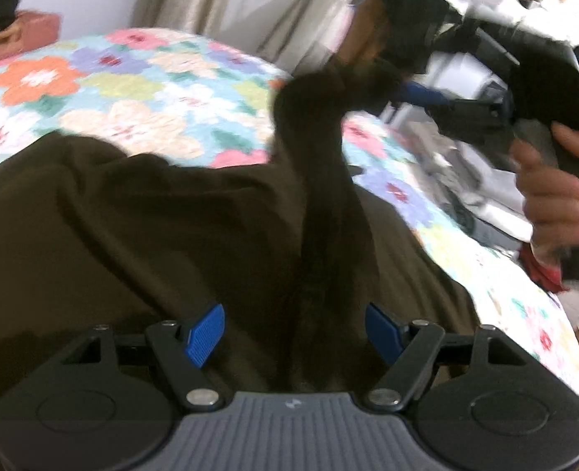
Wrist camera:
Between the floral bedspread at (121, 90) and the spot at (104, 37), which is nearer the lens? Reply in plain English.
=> The floral bedspread at (121, 90), I think.
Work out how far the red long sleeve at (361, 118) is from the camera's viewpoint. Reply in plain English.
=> I don't see any red long sleeve in this image.
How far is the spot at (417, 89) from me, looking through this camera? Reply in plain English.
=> Estimated at 18.5 centimetres.
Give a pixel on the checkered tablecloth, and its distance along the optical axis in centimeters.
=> I can't tell, because I don't see any checkered tablecloth.
